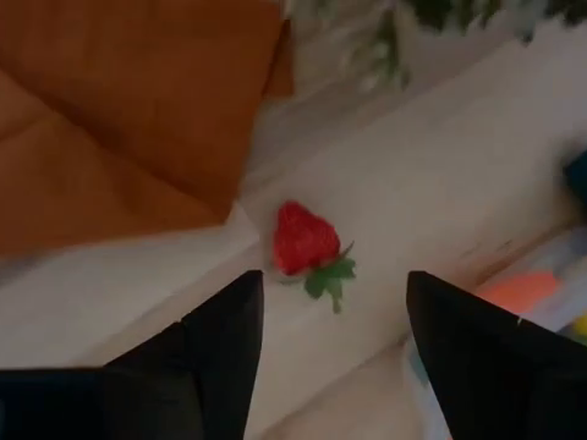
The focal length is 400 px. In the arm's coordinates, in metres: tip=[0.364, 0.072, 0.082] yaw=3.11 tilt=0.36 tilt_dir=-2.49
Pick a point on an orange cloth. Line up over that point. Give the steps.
Orange cloth: at (67, 110)
Spot straight below the gripper: (281, 247)
Offset right in the image ≈ -0.084 m
Offset up in the image ≈ 0.058 m
Image right, in the arm's axes = (cos(yaw), sin(yaw)) = (cos(3.11), sin(3.11)) = (-1.000, 0.032)
Image up, in the arm's axes = (-sin(yaw), cos(yaw)) = (-0.032, -1.000)
Move = offset right * image right + offset up * image up = -0.084 * (-1.000, 0.032) + 0.058 * (-0.032, -1.000) = (0.082, -0.061) m
Target = tip + move = (0.364, 0.072) + (0.082, -0.061) = (0.446, 0.011) m
Distance to move = sqrt(0.082^2 + (-0.061)^2) = 0.102 m
Lined up already (within 0.02 m)? 0.102 >= 0.02, so no
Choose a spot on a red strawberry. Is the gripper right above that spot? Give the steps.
Red strawberry: at (305, 236)
Spot straight below the gripper: (281, 247)
Offset right in the image ≈ 0.010 m
Offset up in the image ≈ 0.004 m
Image right, in the arm's axes = (cos(yaw), sin(yaw)) = (cos(3.11), sin(3.11)) = (-1.000, 0.032)
Image up, in the arm's axes = (-sin(yaw), cos(yaw)) = (-0.032, -1.000)
Move = offset right * image right + offset up * image up = 0.010 * (-1.000, 0.032) + 0.004 * (-0.032, -1.000) = (-0.010, -0.004) m
Target = tip + move = (0.364, 0.072) + (-0.010, -0.004) = (0.354, 0.068) m
Distance to move = sqrt((-0.010)^2 + (-0.004)^2) = 0.011 m
Lined up (within 0.02 m)? 0.011 < 0.02, so yes
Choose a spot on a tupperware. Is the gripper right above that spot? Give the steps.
Tupperware: at (554, 304)
Spot straight below the gripper: (281, 247)
Offset right in the image ≈ 0.108 m
Offset up in the image ≈ -0.024 m
Image right, in the arm's axes = (cos(yaw), sin(yaw)) = (cos(3.11), sin(3.11)) = (-1.000, 0.032)
Image up, in the arm's axes = (-sin(yaw), cos(yaw)) = (-0.032, -1.000)
Move = offset right * image right + offset up * image up = 0.108 * (-1.000, 0.032) + (-0.024) * (-0.032, -1.000) = (-0.107, 0.027) m
Target = tip + move = (0.364, 0.072) + (-0.107, 0.027) = (0.257, 0.099) m
Distance to move = sqrt((-0.107)^2 + 0.027^2) = 0.110 m
Lined up (within 0.02 m)? 0.110 >= 0.02, so no
